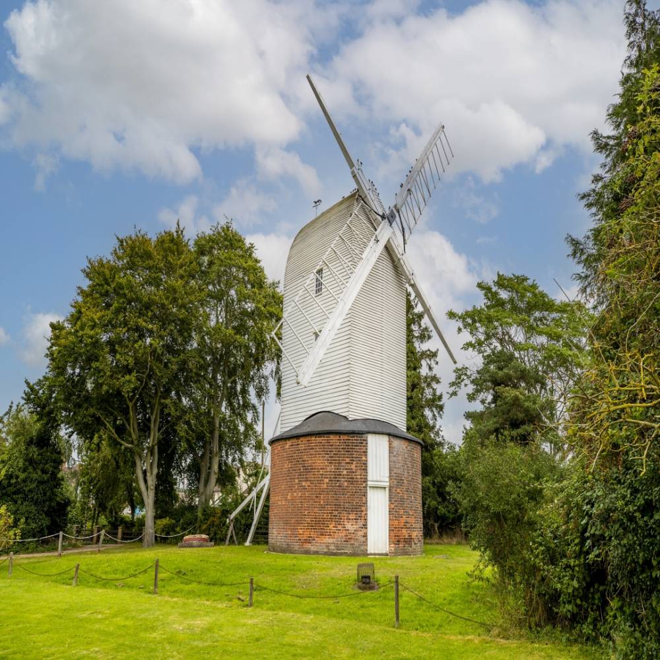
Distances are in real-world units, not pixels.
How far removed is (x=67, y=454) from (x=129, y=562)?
1549 centimetres

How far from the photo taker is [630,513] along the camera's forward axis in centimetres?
739

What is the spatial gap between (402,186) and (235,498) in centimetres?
1572

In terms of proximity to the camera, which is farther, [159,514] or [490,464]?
[159,514]

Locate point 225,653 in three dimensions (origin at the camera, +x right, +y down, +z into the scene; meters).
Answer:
(-1.53, 4.74, 8.30)

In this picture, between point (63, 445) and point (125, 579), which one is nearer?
point (125, 579)

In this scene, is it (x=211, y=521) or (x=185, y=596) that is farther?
(x=211, y=521)

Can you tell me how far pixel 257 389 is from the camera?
28828mm

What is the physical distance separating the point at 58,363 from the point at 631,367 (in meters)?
20.6

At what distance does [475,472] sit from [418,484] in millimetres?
9213

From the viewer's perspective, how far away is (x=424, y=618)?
32.9 feet

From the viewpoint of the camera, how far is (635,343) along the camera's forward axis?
7211 millimetres

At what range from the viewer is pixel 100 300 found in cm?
2325

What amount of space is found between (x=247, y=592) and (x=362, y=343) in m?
9.37

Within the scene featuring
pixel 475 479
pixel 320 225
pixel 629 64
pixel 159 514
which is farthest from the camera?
pixel 159 514

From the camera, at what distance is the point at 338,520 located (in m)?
16.7

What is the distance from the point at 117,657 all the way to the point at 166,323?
16906mm

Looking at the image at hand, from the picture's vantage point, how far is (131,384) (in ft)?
72.5

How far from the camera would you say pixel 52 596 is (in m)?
13.0

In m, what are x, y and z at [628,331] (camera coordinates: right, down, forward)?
(3.43, 0.02, 6.52)

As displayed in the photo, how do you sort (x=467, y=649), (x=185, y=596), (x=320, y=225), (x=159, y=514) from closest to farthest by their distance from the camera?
(x=467, y=649) → (x=185, y=596) → (x=320, y=225) → (x=159, y=514)

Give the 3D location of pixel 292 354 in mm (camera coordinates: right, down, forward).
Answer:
(-1444, 959, 21969)

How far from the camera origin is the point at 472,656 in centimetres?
795
